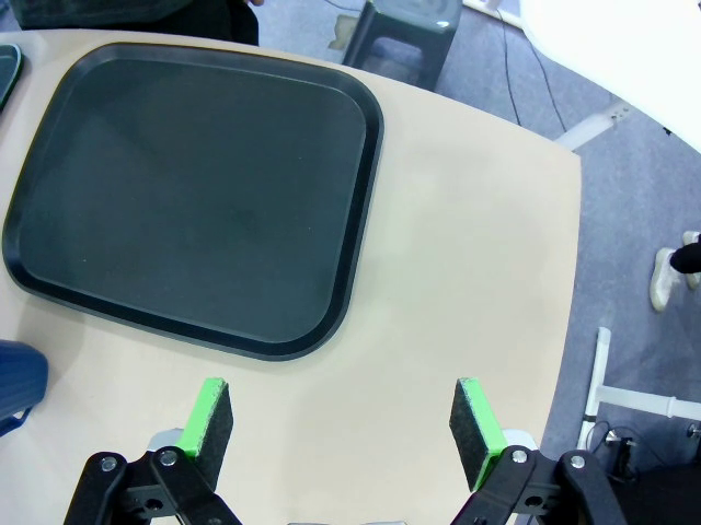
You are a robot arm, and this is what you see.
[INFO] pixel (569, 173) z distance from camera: 38.8 cm
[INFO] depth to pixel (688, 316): 142.3 cm
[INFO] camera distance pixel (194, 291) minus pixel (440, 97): -6.1 cm
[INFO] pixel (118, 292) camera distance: 30.3 cm
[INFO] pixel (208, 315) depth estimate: 31.2 cm
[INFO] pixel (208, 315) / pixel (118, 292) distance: 8.6 cm
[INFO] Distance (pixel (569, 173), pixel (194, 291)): 40.2 cm
